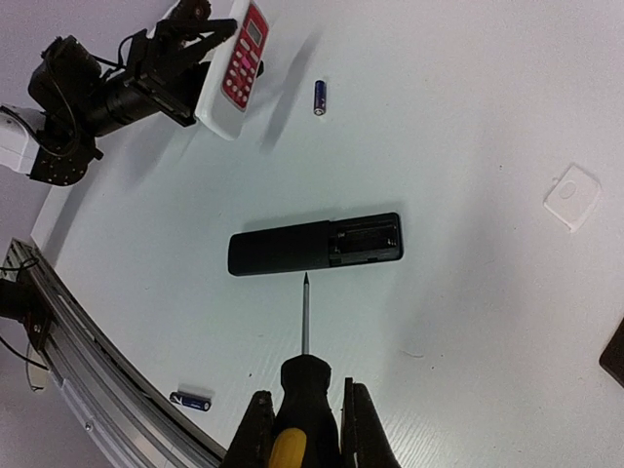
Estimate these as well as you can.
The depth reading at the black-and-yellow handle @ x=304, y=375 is 9.8 cm.
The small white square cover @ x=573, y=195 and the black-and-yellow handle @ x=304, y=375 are 24.8 cm apart.
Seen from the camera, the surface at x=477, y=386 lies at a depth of 19.5 cm.
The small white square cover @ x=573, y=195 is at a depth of 20.4 cm.
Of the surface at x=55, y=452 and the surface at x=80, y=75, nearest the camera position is the surface at x=80, y=75.
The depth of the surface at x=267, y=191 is 31.8 cm.
